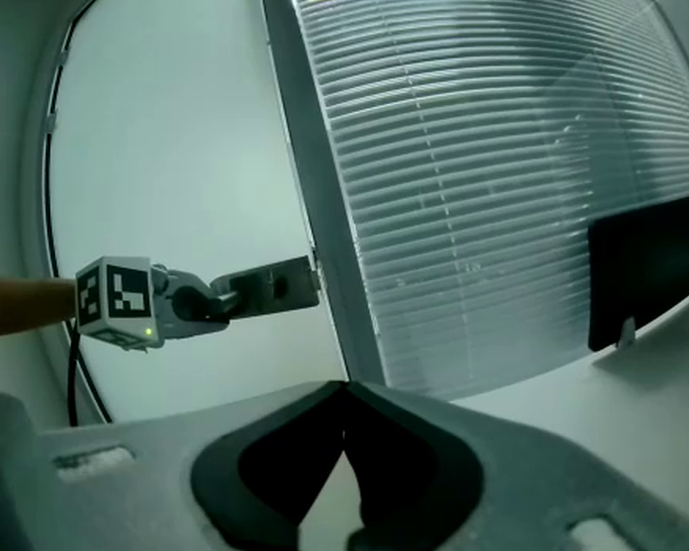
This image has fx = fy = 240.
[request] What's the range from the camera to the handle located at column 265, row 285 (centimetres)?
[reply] 34.8
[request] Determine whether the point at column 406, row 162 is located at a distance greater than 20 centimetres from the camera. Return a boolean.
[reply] True
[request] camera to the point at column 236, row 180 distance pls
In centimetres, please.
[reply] 36.7
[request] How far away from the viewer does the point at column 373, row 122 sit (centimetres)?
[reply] 32.7
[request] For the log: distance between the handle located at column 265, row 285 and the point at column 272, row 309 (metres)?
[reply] 0.038
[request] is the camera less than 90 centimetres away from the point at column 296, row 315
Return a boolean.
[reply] True
